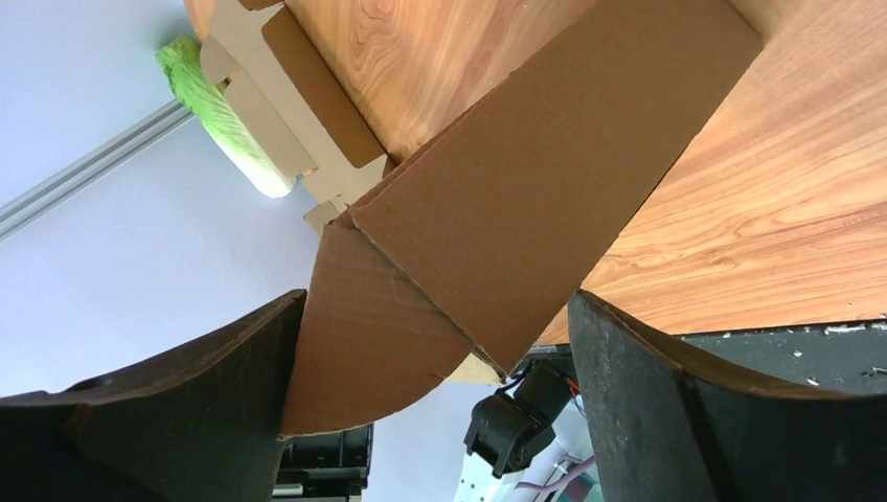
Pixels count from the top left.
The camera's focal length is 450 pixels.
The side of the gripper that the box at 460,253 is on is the right.
